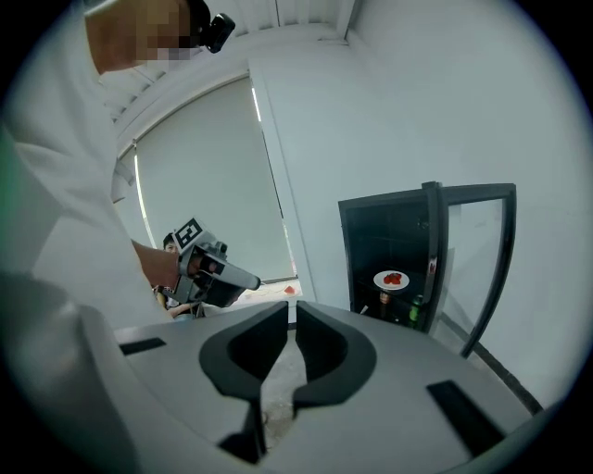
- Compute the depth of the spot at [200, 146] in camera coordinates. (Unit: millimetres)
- about 1039 mm
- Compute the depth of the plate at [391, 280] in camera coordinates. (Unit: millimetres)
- about 519 mm
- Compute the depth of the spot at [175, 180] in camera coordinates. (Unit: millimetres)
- about 1112 mm
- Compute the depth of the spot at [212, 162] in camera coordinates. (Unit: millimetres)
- about 1077 mm
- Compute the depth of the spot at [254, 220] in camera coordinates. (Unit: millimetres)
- about 1181 mm
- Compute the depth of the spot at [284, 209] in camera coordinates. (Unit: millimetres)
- about 982 mm
